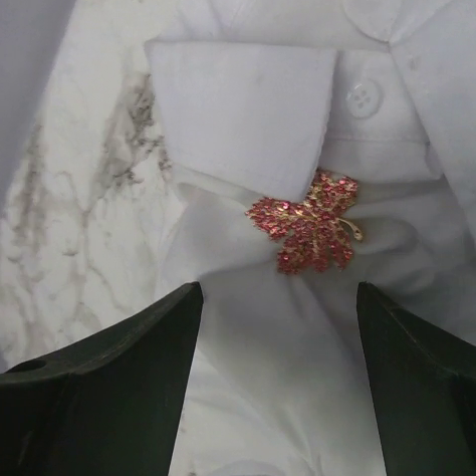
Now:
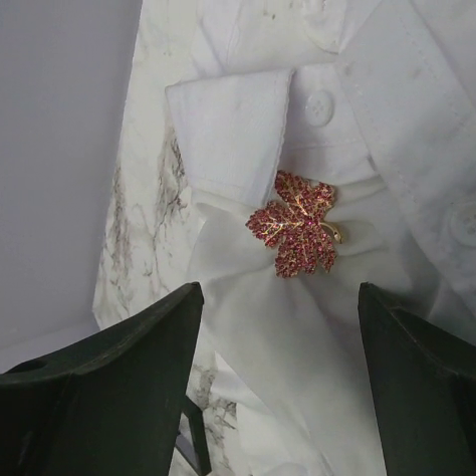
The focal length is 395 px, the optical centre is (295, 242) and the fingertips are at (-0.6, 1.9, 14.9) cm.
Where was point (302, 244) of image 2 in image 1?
[313, 239]
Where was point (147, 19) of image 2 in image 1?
out of view
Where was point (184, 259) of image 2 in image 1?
[129, 241]
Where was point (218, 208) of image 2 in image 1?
[209, 191]
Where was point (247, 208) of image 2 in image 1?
[251, 195]
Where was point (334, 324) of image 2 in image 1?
[340, 324]
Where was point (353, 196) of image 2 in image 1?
[381, 194]
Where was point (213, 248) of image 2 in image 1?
[199, 237]
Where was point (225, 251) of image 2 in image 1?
[214, 241]
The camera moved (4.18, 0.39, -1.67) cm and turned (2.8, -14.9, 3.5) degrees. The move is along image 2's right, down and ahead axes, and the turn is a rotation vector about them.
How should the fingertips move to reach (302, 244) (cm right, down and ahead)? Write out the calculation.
Match in image 1: (313, 239)
Lens distortion: small
Corrected for the turn = (313, 239) rotated by (-2.8, 14.9, -3.5) degrees = (420, 254)
Shift in x = 420 - 302 = 118 px
Pixels from centre = 420 - 295 = 125 px
Depth = (focal length * move right - pixels from centre * move ahead) / shift = (395 * 4.18 - 125 * (-1.67)) / 118 = (1651.1 - (-208.75)) / 118 = 1859.85 / 118 = 15.8 cm
Right of the camera = (x - centre x) * depth / focal length = (302 - 295) * 15.8 / 395 = 0.3 cm
Down from the camera = (y - centre y) * depth / focal length = (244 - 242) * 15.8 / 395 = 0.1 cm
From the fingertips = (right, down, depth) - fingertips = (0.3, 0.1, 15.8) - (-0.6, 1.9, 14.9) = (0.9, -1.8, 0.9) cm
Is that point where the fingertips would close? no
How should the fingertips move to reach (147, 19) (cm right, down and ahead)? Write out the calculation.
Match in image 1: out of view, so can't triangulate
Depth by eye: about 23.0 cm
Right of the camera: about -8.8 cm
Down from the camera: about -13.2 cm
From the fingertips = (right, down, depth) - fingertips = (-8.8, -13.2, 23.0) - (-0.6, 1.9, 14.9) = (-8.2, -15.1, 8.1) cm
Is that point where the fingertips would close? no
